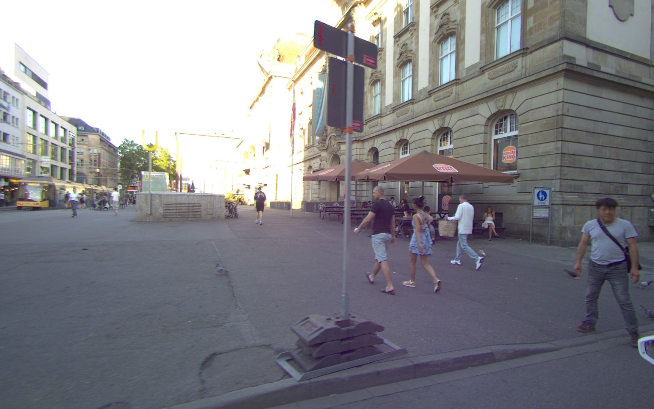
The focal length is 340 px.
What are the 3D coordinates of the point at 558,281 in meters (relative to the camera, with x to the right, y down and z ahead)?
(4.61, 1.44, 6.74)

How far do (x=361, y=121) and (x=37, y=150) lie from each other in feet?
273

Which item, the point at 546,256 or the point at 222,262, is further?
the point at 546,256

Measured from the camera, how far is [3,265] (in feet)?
20.2

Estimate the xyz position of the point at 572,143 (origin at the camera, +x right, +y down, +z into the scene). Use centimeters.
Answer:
(940, -236, 1296)

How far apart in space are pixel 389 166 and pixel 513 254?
483 centimetres

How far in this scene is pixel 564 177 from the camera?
506 inches

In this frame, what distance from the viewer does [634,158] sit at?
577 inches

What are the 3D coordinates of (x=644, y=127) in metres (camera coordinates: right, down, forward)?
(14.00, -3.37, 14.92)

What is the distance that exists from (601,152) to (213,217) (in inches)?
712

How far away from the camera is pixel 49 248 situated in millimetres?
8114

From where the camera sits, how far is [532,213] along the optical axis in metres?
12.5

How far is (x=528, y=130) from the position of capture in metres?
13.7

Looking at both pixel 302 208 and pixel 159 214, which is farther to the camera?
pixel 302 208

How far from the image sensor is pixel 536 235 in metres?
13.0

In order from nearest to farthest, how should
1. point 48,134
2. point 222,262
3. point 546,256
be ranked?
point 222,262
point 546,256
point 48,134

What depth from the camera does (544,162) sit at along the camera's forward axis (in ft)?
42.7

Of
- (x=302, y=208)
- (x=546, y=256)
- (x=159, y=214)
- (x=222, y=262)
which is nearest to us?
(x=222, y=262)

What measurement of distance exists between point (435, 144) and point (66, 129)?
301 feet

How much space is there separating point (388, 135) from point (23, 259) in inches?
798

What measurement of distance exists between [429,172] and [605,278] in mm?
8385

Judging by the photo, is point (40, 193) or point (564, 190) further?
point (40, 193)

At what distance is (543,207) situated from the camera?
12.4m
